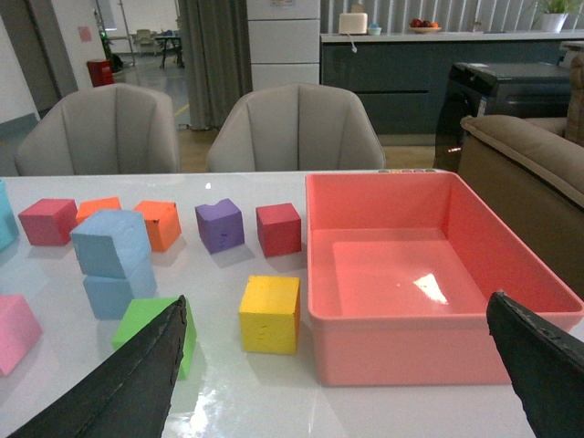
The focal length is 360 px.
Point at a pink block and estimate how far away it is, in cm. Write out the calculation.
Position in the image: (47, 221)
Edges: (47, 199), (47, 245)
Apparent size = 245 − 199 = 46 px
Actual size ≈ 7.9 cm
Distance from the camera = focal length × actual size ÷ apparent size = 360 × 7.9 ÷ 46 = 61.8 cm
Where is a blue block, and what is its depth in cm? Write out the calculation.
Position in the image: (110, 241)
Edges: (111, 210), (111, 277)
Apparent size = 277 − 210 = 67 px
Actual size ≈ 8.1 cm
Distance from the camera = focal length × actual size ÷ apparent size = 360 × 8.1 ÷ 67 = 43.5 cm
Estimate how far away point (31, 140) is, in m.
1.03
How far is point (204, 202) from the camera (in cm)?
75.4
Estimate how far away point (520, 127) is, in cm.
141.5
